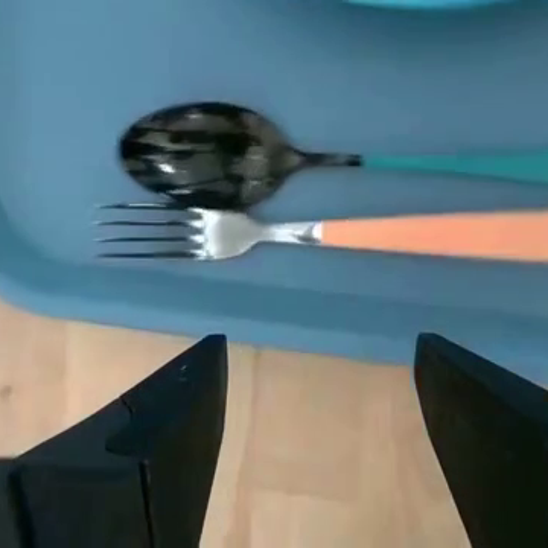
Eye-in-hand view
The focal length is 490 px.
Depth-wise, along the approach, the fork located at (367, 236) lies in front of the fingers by 92 mm.
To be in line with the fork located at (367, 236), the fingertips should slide 24 mm right.
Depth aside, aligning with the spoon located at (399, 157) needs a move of 37 mm right and 34 mm up.
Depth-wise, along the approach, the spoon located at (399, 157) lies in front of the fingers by 102 mm.
